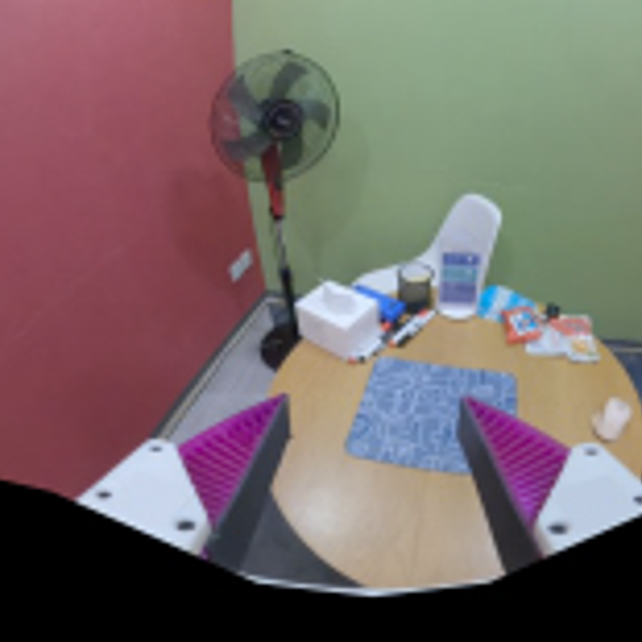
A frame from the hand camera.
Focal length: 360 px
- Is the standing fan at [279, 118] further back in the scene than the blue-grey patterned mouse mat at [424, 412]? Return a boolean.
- True
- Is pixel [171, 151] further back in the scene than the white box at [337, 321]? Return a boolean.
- True
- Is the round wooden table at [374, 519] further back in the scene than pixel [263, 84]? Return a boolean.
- False
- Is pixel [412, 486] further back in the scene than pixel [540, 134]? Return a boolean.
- False
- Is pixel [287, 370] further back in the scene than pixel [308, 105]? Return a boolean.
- False
